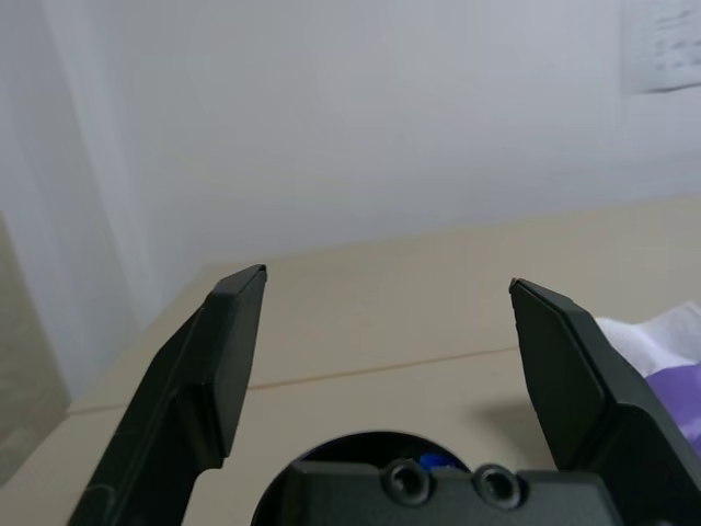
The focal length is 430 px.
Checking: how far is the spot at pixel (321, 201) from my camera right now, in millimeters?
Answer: The depth is 885 mm.
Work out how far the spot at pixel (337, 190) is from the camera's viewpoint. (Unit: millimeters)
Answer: Roughly 879 mm from the viewpoint.
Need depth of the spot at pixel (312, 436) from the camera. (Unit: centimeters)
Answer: The camera is 36.2 cm from the spot at pixel (312, 436).
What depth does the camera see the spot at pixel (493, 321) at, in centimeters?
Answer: Roughly 49.0 cm.
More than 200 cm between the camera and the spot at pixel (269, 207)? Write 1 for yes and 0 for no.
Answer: 0
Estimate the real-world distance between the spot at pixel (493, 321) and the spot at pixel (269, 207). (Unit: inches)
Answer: I'd say 21.5 in.
